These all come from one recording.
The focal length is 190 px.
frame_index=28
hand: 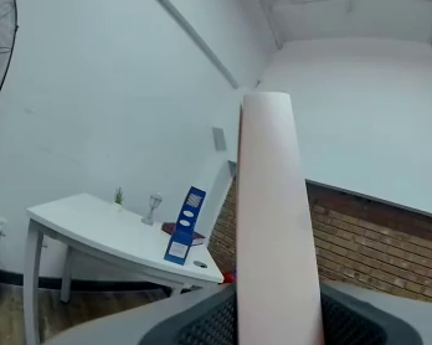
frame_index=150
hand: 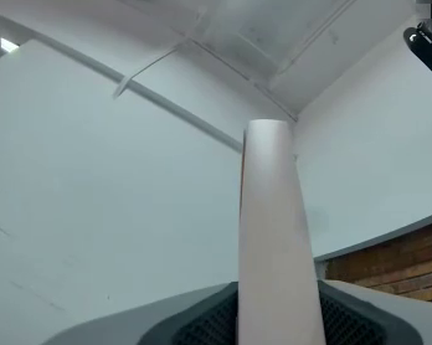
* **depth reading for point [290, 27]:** 1.523 m
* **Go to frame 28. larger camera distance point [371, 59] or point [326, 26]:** Point [326, 26]
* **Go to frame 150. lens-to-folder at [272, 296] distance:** 0.082 m
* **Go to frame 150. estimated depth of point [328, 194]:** 1.005 m
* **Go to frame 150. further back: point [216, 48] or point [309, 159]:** Point [216, 48]
